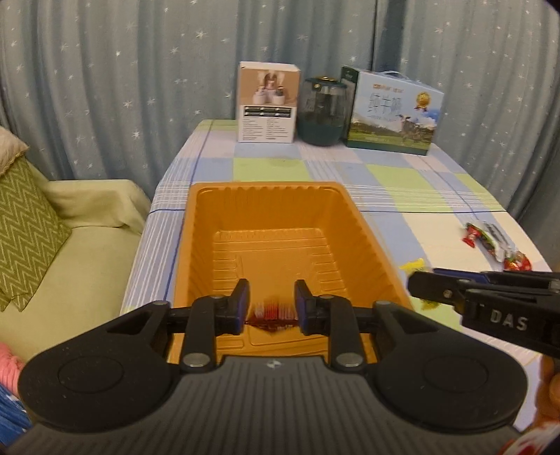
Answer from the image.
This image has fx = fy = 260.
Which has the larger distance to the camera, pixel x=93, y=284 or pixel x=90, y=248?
I think pixel x=90, y=248.
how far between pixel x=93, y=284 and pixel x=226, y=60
Roughly 77.4 centimeters.
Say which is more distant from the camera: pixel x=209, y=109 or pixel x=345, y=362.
Pixel x=209, y=109, by depth.
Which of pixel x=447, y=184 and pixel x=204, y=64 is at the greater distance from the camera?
The more distant is pixel x=204, y=64.
